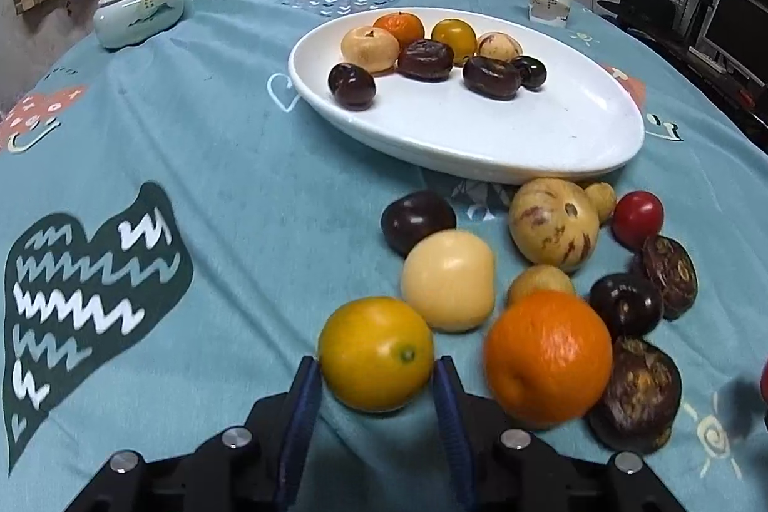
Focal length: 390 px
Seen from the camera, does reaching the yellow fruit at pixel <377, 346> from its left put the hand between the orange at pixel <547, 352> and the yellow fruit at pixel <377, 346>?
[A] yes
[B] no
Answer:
B
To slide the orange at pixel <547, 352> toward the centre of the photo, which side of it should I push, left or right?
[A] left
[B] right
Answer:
B
